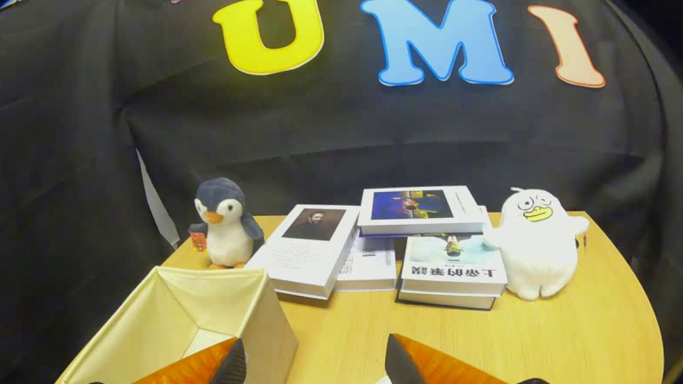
Question: Is the camera more than 40 centimetres away from pixel 170,183? Return a boolean.
Answer: True

Question: camera distance: pixel 304,164 less than pixel 529,285? Return a boolean.
Answer: False

Question: At what distance from the camera does pixel 227,316 appear? Roughly is fine. Say it as you would aloud.
Answer: Thirty-five centimetres

Question: Is it more than 30 centimetres from the camera to pixel 211,95? Return a boolean.
Answer: True

Question: please estimate depth for pixel 243,126
Roughly is fine. Say it as you would aloud.
Answer: Eighty-one centimetres

Question: How far do you reckon pixel 243,126 is from pixel 436,130? Roughly is fine. Say it as you would aloud.
Answer: Fifty-five centimetres

Question: Checking: how far is pixel 436,130 from my camera right now? Roughly is fine. Say it as you would aloud.
Answer: Seventy-three centimetres

